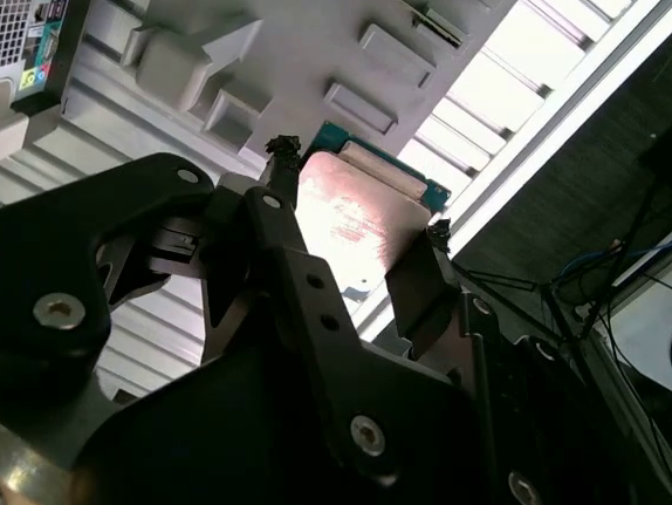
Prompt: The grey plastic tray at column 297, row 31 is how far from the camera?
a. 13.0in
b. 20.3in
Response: a

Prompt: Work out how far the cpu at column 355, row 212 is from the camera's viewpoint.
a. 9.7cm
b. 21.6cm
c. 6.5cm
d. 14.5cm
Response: d

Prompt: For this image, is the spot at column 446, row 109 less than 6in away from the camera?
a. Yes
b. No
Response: b

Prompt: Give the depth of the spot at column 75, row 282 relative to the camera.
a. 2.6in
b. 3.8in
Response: a

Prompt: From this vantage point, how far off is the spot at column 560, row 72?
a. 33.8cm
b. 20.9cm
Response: a

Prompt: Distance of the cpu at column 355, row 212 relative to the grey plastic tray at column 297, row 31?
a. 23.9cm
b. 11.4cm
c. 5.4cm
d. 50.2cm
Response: a

